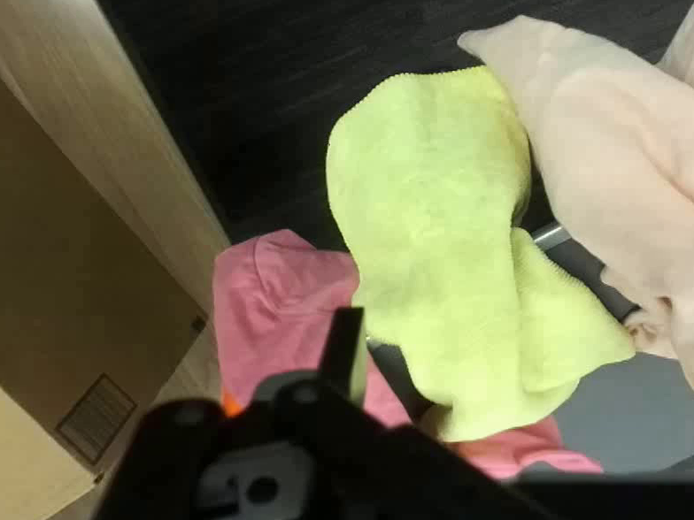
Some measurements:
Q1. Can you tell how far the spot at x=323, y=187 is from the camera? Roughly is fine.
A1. Roughly 142 cm from the viewpoint.

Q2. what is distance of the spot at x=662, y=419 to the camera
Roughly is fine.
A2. The depth is 42 cm.

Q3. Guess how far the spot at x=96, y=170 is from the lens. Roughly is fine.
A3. The camera is 67 cm from the spot at x=96, y=170.

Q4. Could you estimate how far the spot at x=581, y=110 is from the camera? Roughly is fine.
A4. Somewhere near 28 cm.

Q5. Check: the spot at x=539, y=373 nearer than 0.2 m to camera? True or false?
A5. false

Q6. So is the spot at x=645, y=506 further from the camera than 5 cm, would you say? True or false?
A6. true

